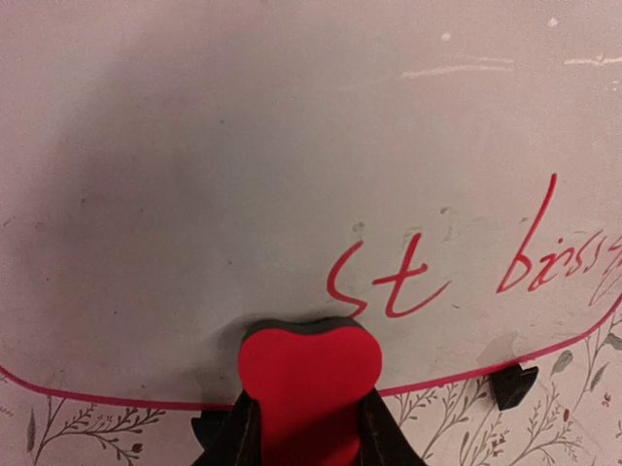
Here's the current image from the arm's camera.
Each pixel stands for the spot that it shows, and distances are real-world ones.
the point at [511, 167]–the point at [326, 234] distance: 5 cm
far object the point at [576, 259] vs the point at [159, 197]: The point at [576, 259]
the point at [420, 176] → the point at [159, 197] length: 6 cm
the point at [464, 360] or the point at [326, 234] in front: The point at [326, 234]
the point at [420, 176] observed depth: 7 cm
